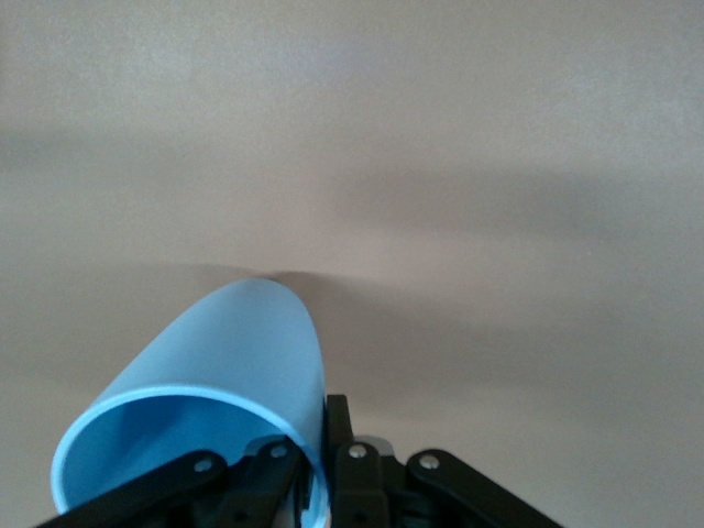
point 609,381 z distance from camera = 24.4 centimetres.
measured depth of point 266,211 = 22.0 centimetres.
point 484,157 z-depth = 20.9 centimetres.
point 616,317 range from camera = 23.2 centimetres.
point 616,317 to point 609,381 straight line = 4.1 centimetres.
